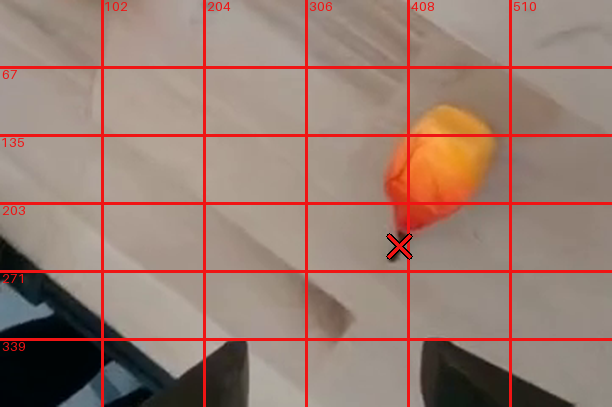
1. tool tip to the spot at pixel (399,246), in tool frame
Right: 2.8 centimeters, up: 0.0 centimeters, forward: 7.2 centimeters
